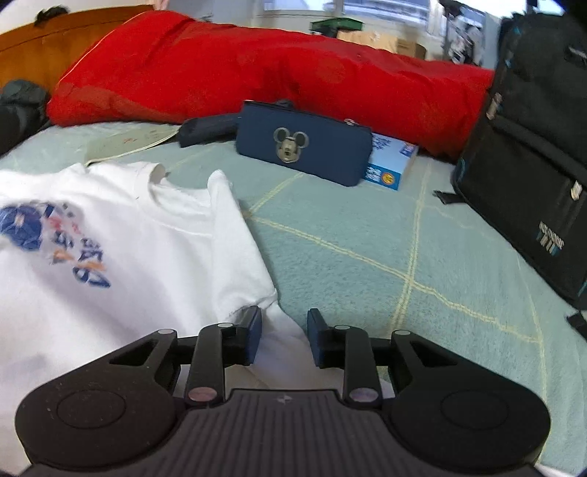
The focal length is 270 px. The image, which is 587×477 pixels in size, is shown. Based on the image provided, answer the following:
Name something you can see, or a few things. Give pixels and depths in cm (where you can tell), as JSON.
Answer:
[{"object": "black backpack", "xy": [532, 165]}, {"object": "small blue box", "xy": [389, 165], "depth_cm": 32.9}, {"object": "red quilt", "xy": [257, 73], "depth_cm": 45.3}, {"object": "navy pouch", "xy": [305, 147], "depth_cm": 33.4}]

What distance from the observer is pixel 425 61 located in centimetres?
52.8

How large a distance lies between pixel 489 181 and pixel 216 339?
39.7cm

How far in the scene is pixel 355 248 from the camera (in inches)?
9.06

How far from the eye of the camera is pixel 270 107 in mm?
338

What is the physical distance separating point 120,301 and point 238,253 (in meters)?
0.08

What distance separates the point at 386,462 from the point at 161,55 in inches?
34.15

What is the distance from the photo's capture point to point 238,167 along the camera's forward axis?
350 millimetres

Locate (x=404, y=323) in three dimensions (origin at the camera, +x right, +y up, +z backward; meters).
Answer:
(0.082, -0.049, -0.172)

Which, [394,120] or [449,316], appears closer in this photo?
[449,316]

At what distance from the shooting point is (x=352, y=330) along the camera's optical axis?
0.10m

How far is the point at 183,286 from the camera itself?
6.26 inches

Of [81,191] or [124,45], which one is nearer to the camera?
[81,191]

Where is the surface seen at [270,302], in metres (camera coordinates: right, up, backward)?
(-0.008, -0.028, -0.152)

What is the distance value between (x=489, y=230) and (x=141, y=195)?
414 mm

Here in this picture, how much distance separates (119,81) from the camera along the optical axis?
1.744 ft

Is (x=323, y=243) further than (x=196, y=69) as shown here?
No

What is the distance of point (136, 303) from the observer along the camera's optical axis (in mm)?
146
